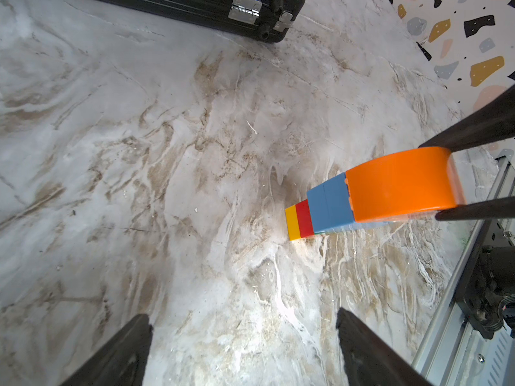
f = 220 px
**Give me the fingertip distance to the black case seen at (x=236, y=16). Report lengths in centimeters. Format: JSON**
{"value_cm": 28.2}

